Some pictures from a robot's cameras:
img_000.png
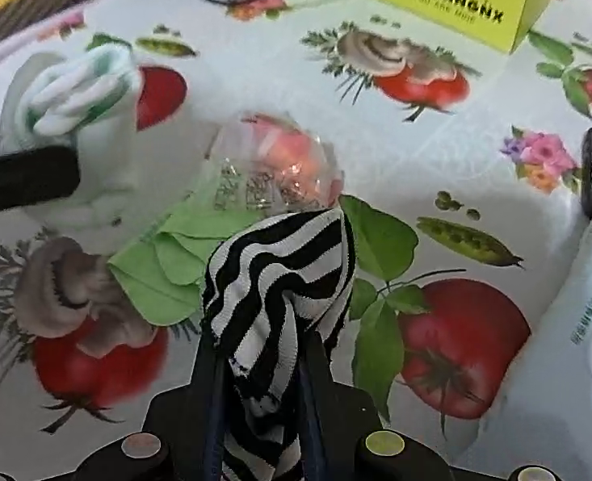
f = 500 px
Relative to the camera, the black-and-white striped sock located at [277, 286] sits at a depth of 11.5 cm.
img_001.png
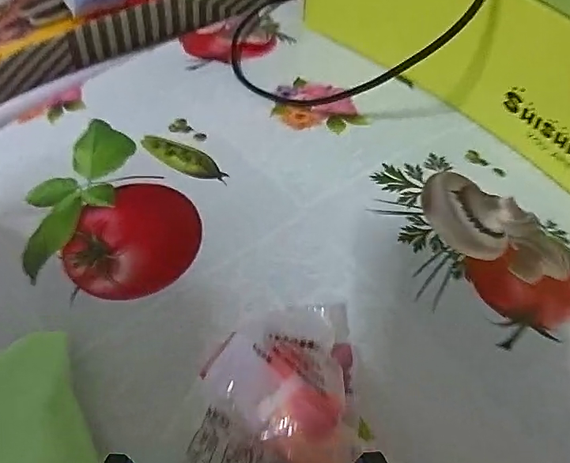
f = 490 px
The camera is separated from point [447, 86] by 28.4 cm.
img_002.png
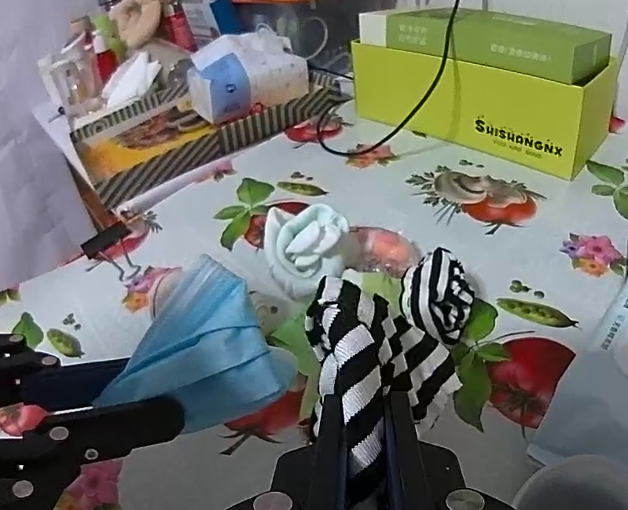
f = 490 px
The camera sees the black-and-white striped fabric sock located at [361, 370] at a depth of 10.9 cm.
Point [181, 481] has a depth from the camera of 24.2 cm.
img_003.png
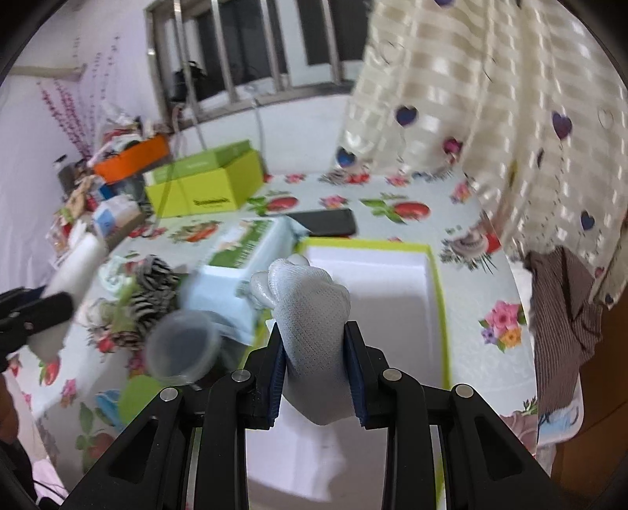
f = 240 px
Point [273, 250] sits 24.4 cm from the camera.
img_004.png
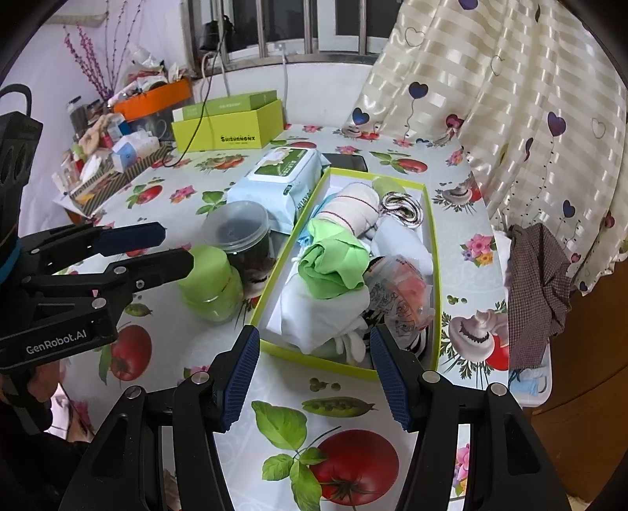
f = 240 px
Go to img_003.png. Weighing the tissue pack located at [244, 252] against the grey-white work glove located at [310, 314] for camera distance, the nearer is the grey-white work glove.
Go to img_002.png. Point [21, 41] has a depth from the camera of 87.7 cm.
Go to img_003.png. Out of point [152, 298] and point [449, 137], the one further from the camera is point [449, 137].
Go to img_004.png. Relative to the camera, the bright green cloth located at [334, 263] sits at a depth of 17.7 cm.
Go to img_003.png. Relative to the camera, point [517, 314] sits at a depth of 16.9 cm.
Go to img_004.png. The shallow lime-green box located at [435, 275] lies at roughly 21.8 cm from the camera.
